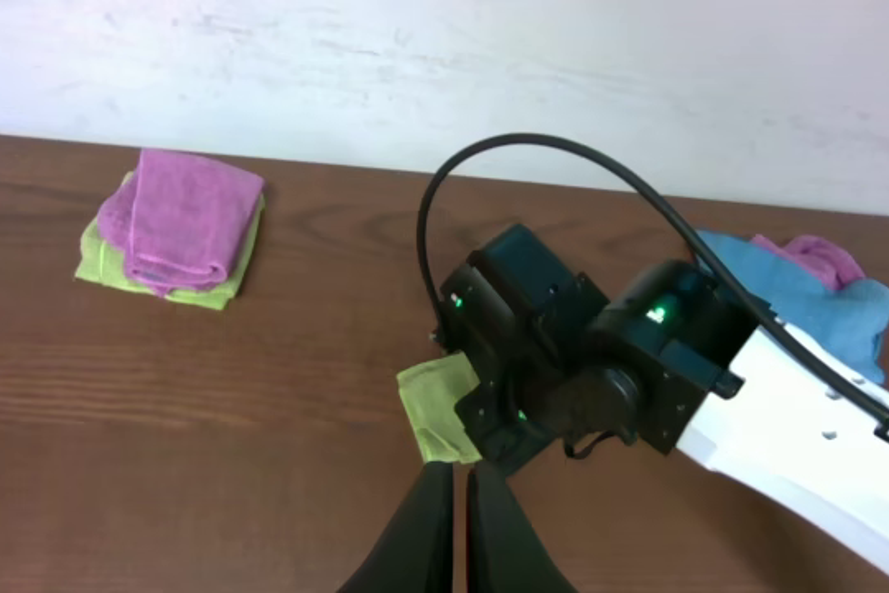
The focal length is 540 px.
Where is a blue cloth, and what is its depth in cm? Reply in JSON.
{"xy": [845, 315], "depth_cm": 63.1}
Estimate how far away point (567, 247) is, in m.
0.700
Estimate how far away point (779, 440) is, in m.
0.217
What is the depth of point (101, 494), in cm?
44.4
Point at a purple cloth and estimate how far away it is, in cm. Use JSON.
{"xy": [176, 213], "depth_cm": 51.8}
